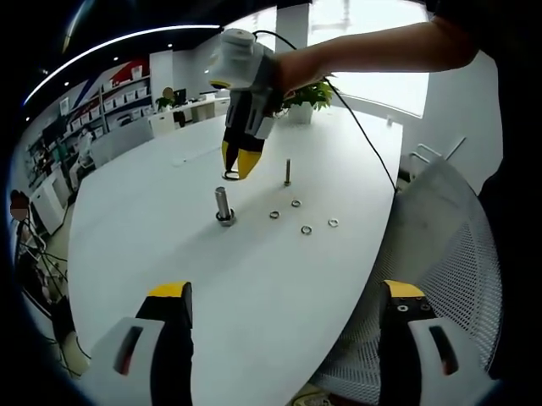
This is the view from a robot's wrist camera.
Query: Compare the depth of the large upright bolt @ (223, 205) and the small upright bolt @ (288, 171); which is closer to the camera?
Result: The large upright bolt.
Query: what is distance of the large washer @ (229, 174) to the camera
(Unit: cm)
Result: That's 27 cm.
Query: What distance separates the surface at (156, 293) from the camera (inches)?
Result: Looks like 3 in.
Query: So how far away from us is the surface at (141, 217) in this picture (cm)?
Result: Maybe 30 cm.
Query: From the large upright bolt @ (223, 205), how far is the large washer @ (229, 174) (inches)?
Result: Close to 2 in.
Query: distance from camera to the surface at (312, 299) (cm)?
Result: About 20 cm.
